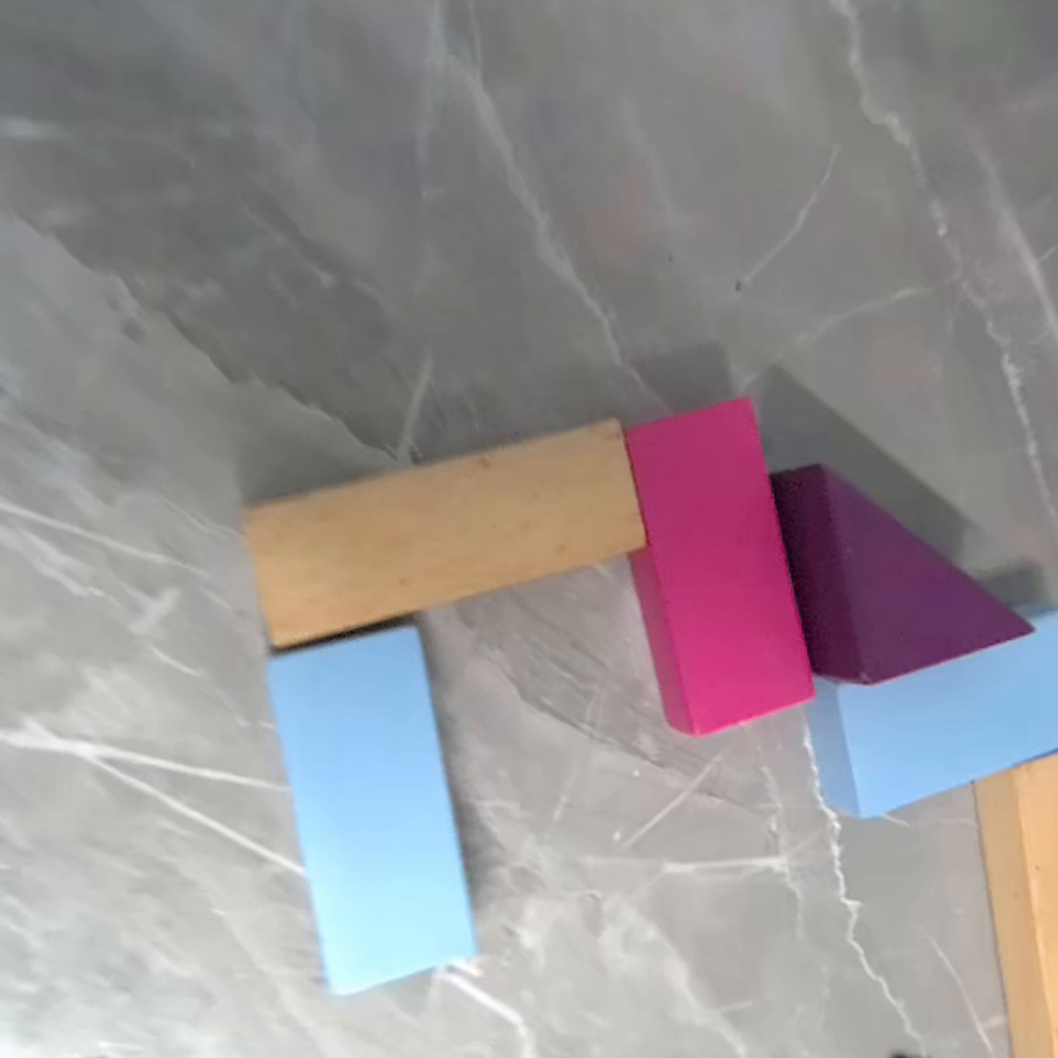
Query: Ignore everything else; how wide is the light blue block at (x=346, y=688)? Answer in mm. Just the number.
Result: 28
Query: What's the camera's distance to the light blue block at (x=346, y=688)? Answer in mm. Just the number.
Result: 173
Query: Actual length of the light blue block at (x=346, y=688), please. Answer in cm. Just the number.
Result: 6.0
